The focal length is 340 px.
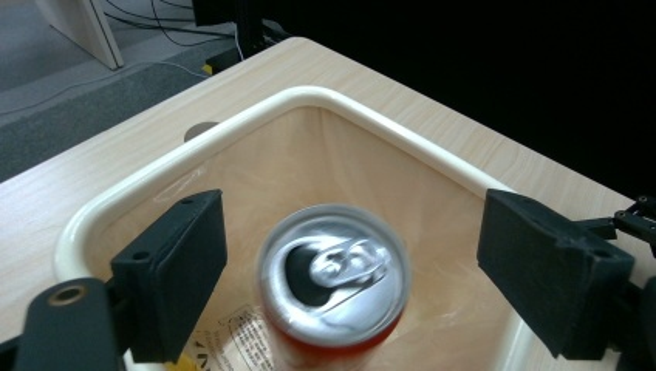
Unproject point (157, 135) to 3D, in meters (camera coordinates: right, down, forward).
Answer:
(-0.188, -0.056, 0.367)

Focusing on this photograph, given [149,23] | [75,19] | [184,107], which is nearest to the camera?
[184,107]

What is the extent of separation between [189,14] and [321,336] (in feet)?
6.937

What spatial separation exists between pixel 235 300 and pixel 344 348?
0.169 m

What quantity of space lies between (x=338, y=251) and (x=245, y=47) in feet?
4.994

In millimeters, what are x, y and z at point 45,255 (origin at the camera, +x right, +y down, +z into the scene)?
(-225, 56, 265)

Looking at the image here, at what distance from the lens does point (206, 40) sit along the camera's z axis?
1.697 m

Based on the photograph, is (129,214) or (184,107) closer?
(129,214)

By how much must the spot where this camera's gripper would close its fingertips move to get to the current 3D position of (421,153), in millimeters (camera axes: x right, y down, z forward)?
(40, -25, 66)

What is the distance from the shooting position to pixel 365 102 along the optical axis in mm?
439

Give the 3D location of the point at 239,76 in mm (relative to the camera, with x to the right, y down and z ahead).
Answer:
(-120, -147, 451)

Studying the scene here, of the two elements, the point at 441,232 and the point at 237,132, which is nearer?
the point at 237,132

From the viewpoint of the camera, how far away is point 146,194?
14.2cm

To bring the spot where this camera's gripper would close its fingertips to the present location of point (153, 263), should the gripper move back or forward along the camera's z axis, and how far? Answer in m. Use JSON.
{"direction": "back", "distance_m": 0.050}

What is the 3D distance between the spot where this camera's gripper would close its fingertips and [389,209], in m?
0.110

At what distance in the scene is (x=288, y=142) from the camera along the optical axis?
0.688 ft

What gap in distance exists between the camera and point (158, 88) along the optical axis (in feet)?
4.693

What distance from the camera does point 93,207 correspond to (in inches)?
5.01

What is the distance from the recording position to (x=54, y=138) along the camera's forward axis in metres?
1.203

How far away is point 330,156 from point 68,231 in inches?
5.63

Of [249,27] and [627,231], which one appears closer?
[627,231]

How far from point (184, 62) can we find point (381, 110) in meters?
1.438

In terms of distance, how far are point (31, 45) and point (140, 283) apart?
82.33 inches

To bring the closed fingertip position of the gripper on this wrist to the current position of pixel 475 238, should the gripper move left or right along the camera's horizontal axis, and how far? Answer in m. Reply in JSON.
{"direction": "right", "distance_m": 0.072}

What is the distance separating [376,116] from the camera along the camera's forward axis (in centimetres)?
18.8

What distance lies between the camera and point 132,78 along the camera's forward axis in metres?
1.461

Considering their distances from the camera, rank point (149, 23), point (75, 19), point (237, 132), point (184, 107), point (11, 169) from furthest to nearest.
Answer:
1. point (149, 23)
2. point (75, 19)
3. point (11, 169)
4. point (184, 107)
5. point (237, 132)
